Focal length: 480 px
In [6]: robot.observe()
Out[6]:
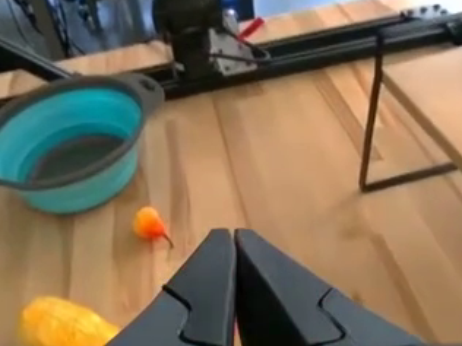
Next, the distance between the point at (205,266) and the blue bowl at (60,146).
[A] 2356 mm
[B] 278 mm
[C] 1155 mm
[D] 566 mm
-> [D] 566 mm
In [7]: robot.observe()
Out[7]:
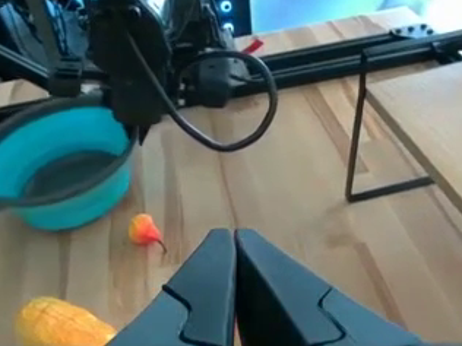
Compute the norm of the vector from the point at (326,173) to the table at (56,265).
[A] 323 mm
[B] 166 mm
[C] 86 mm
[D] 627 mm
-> [A] 323 mm
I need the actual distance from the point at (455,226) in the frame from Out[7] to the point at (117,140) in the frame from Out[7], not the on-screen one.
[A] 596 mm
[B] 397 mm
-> [B] 397 mm
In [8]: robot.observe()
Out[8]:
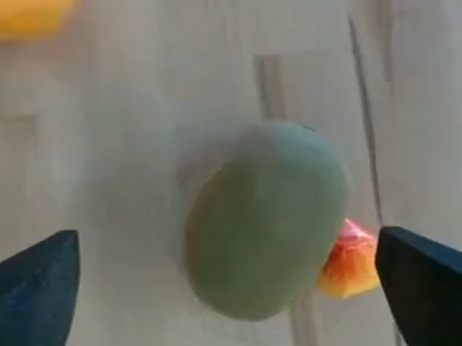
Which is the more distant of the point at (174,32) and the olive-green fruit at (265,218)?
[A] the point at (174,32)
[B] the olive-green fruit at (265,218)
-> [A] the point at (174,32)
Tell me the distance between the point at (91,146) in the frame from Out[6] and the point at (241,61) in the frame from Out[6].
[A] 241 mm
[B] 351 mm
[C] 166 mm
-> [A] 241 mm
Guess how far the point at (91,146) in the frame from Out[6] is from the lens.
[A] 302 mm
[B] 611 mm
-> [B] 611 mm
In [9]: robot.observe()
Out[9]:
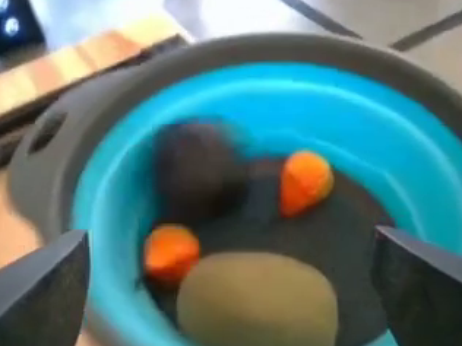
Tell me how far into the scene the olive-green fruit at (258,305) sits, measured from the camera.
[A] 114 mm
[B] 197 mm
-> [B] 197 mm
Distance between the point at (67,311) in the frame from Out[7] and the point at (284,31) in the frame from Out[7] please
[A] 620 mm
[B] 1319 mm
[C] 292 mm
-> [A] 620 mm
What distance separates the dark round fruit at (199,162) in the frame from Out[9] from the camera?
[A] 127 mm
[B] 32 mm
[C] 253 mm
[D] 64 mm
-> [C] 253 mm
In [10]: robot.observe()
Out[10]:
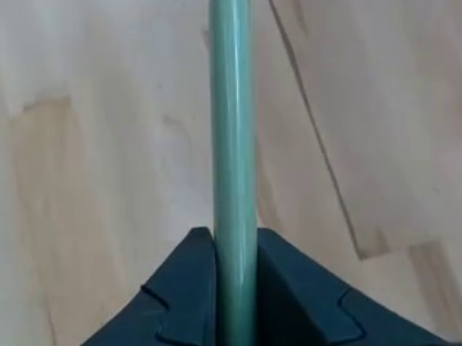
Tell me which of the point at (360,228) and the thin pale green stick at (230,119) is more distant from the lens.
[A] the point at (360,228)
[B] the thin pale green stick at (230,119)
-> [A] the point at (360,228)
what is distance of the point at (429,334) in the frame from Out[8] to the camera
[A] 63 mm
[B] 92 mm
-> [B] 92 mm
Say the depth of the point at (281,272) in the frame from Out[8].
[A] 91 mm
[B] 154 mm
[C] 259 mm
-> [B] 154 mm
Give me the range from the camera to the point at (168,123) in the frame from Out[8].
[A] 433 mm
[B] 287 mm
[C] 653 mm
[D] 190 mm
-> [D] 190 mm
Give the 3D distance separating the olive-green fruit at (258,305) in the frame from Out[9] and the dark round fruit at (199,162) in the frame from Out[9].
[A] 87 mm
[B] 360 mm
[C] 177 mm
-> [A] 87 mm
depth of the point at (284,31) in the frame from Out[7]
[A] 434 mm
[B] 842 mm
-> [B] 842 mm
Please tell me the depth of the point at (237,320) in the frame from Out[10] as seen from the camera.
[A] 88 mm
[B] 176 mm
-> [A] 88 mm
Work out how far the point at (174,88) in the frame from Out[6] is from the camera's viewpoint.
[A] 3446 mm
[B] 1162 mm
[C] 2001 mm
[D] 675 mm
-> [D] 675 mm
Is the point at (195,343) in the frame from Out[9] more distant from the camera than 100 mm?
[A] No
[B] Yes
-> [B] Yes
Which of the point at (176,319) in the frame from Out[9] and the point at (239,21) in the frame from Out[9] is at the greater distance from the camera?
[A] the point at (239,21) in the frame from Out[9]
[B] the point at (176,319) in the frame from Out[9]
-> [A] the point at (239,21) in the frame from Out[9]
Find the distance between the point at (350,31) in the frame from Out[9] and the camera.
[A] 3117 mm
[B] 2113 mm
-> [B] 2113 mm
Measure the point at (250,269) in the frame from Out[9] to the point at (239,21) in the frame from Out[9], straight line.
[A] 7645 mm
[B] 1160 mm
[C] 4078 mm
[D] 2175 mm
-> [D] 2175 mm
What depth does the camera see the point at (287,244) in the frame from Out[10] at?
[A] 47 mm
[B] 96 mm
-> [B] 96 mm
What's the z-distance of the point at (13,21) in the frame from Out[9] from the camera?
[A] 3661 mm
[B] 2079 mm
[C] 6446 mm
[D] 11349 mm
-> [B] 2079 mm
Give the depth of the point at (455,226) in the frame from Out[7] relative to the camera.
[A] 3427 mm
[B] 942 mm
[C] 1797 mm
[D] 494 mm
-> [D] 494 mm
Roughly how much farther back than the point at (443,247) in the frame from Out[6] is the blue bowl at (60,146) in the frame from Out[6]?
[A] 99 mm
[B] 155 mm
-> [B] 155 mm
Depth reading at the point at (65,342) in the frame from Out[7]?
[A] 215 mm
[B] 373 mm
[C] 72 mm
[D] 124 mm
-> [B] 373 mm
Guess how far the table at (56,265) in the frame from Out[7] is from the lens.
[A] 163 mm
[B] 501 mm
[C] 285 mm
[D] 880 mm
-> [B] 501 mm
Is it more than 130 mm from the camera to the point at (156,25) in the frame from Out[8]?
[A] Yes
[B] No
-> [A] Yes
